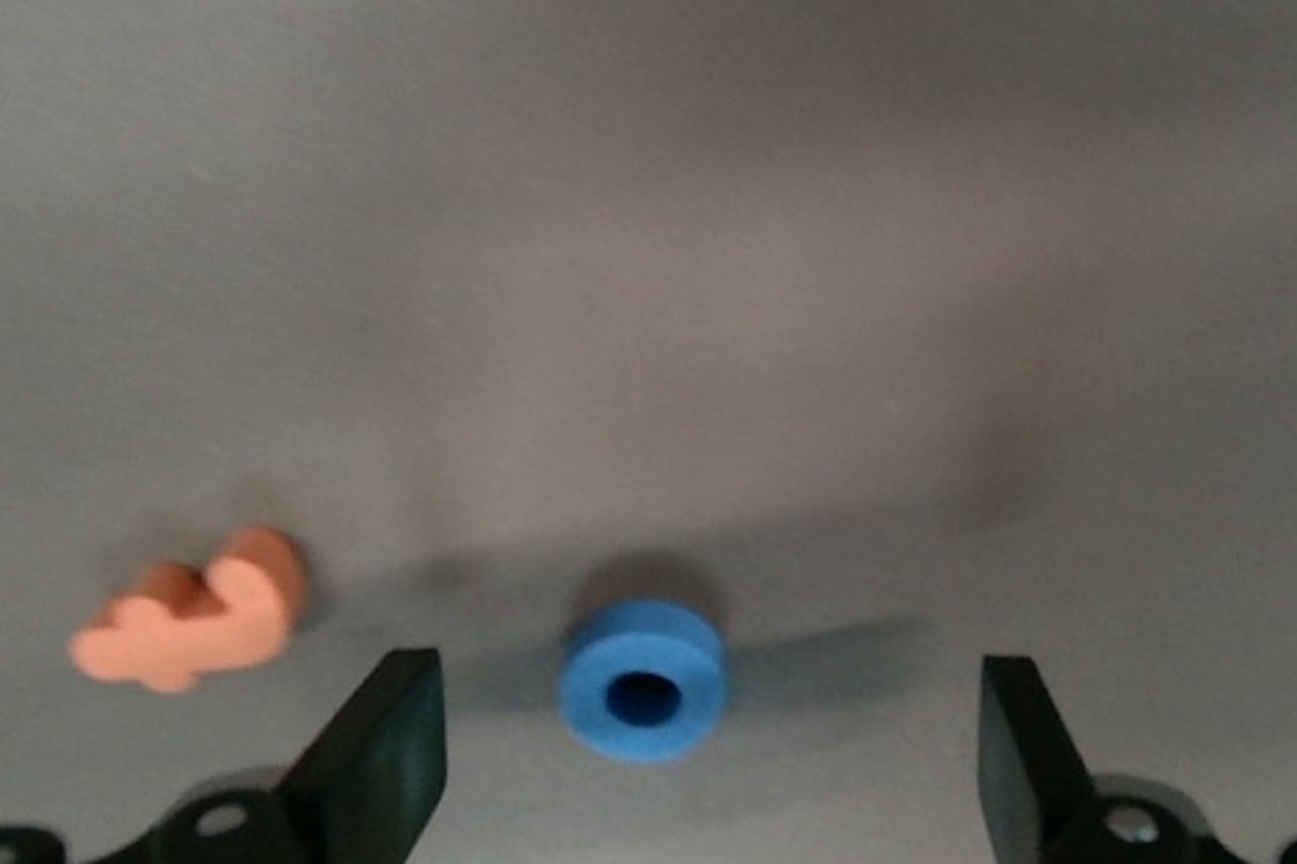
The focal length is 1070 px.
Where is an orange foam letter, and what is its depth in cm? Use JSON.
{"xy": [194, 616], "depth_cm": 14.6}
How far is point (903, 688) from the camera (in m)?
0.170
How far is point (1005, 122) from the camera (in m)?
0.137
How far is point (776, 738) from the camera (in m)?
0.172
